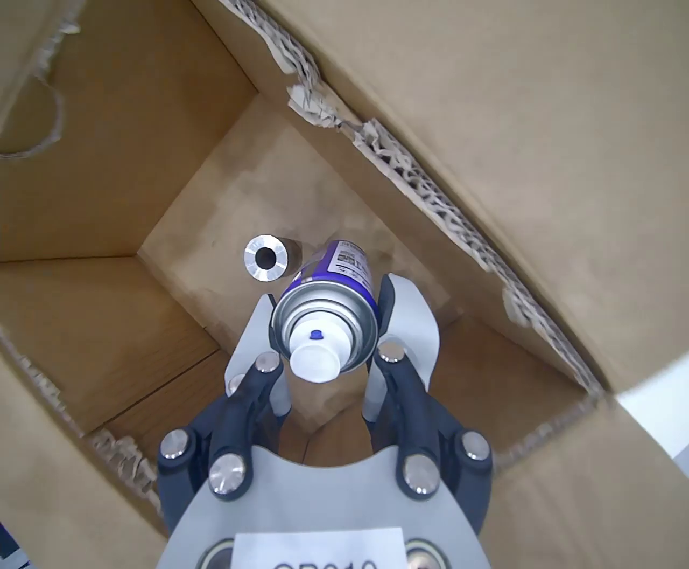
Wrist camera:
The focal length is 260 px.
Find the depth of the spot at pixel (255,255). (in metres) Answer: Around 0.216 metres.
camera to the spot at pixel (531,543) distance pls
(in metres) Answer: Around 0.095 metres.
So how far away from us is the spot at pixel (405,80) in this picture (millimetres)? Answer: Around 85 millimetres.
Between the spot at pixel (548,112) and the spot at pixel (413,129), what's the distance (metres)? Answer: Around 0.043 metres.
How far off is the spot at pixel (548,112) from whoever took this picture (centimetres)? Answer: Around 7.6 centimetres.
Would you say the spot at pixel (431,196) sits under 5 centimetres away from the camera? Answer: No.
